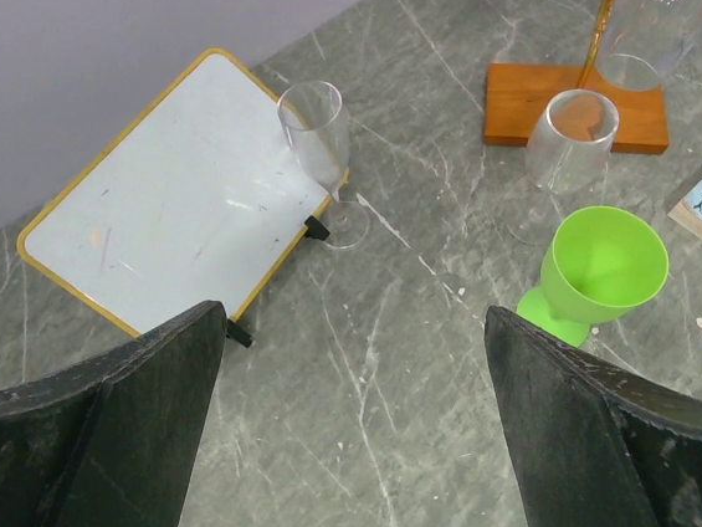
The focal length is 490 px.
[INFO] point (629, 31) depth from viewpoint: 14.9 in
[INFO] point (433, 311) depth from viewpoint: 20.8 in
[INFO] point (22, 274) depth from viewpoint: 24.0 in
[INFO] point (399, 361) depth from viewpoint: 20.2 in
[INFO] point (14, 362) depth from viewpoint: 22.1 in
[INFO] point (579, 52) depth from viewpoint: 25.6 in
